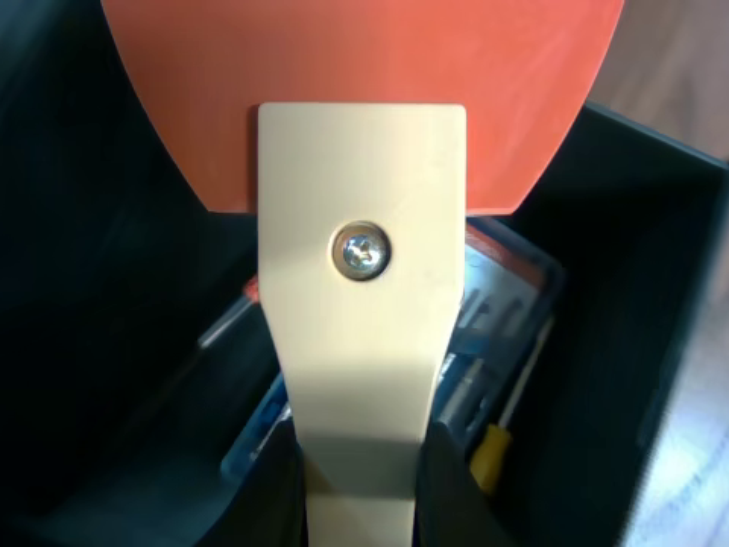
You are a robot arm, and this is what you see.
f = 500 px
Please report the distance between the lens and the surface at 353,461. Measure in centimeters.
Looks like 8.2 cm.
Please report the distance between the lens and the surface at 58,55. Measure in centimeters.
Looks like 13.3 cm.
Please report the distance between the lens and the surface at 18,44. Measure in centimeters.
Looks like 12.3 cm.
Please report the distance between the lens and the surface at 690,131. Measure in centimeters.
Looks like 21.6 cm.
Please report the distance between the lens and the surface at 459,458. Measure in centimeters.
Looks like 7.6 cm.
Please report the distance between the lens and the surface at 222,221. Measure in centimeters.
Looks like 19.9 cm.
